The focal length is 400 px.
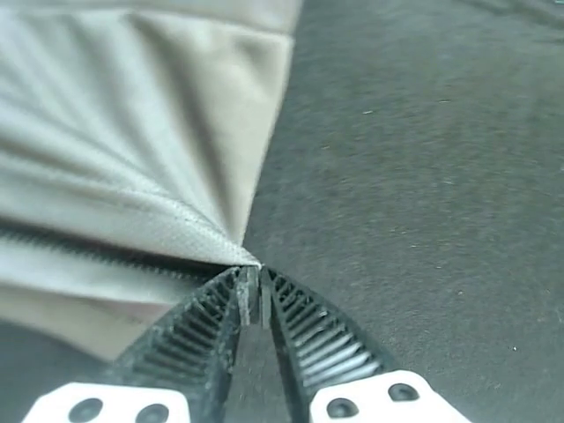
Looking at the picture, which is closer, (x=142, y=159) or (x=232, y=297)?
(x=232, y=297)

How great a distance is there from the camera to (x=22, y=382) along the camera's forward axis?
15.3 centimetres

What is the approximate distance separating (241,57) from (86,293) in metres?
0.102

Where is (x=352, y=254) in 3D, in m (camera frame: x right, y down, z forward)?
(0.035, 0.023, 0.189)

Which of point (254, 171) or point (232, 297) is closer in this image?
point (232, 297)

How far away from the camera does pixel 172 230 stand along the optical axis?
0.140 m

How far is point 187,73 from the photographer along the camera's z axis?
0.141m

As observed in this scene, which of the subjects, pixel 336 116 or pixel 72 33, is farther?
pixel 336 116

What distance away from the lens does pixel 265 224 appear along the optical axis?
17.2 centimetres

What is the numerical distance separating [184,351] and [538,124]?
0.204m

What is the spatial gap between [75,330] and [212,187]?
74mm

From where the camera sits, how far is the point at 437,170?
192 millimetres

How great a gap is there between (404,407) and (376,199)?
0.397 ft

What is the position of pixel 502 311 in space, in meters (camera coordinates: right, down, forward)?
(0.129, 0.060, 0.229)

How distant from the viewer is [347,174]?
0.178 meters

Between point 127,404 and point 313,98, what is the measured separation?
128 mm

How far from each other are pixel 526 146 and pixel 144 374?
20.7 centimetres

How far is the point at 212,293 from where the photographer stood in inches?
4.29

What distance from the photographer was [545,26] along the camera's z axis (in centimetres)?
18.9

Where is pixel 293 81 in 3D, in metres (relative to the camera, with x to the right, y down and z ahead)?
(0.006, -0.049, 0.159)

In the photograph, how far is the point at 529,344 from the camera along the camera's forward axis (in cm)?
24.3
